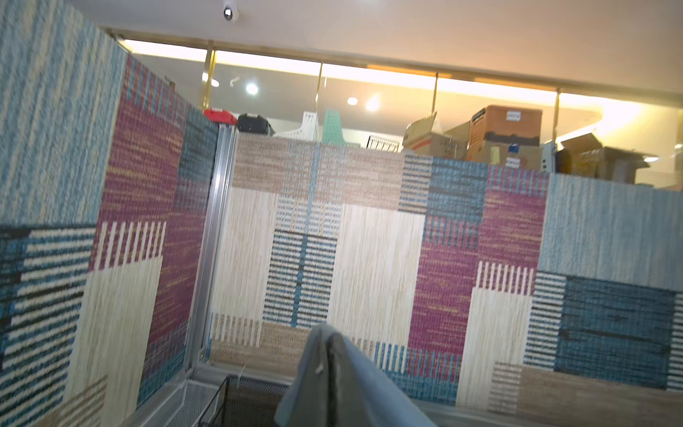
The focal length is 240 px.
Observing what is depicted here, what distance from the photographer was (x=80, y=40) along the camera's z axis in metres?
0.246

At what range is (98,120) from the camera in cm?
28.0

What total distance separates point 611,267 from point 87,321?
1022 mm

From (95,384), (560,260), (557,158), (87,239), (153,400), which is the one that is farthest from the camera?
(557,158)

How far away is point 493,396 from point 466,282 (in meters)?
0.262

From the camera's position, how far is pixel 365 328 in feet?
2.003

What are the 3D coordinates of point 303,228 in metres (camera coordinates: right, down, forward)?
(-0.098, 0.033, 0.605)

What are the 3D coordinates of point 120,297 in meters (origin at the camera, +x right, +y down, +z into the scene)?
(-0.338, 0.120, 0.355)

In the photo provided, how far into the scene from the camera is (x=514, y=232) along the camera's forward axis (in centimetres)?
60.9

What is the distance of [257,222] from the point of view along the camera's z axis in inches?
23.85

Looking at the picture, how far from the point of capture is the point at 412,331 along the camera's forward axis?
2.011 feet

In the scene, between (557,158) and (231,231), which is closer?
(231,231)

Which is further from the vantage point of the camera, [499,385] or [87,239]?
[499,385]

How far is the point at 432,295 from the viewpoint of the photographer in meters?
0.610

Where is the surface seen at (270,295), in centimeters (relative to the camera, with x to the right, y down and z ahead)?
(-17.9, 19.1, 60.5)

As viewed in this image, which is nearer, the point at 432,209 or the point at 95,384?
the point at 95,384

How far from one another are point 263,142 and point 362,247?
1.150 ft

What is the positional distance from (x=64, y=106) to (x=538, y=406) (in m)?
1.009

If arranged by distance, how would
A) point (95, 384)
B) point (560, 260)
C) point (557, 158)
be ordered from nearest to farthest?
1. point (95, 384)
2. point (560, 260)
3. point (557, 158)

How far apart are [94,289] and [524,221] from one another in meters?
0.826

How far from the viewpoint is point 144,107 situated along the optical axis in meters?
0.345

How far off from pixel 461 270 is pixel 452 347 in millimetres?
174

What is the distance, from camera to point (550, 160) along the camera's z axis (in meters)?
1.677
